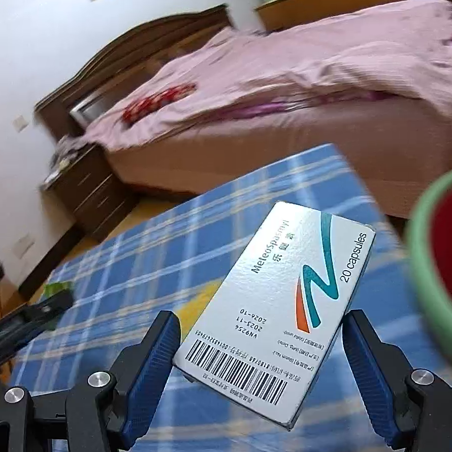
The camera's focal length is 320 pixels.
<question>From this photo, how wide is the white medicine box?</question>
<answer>My estimate is 45 millimeters.</answer>
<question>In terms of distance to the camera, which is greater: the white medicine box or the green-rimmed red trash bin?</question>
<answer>My answer is the green-rimmed red trash bin.</answer>
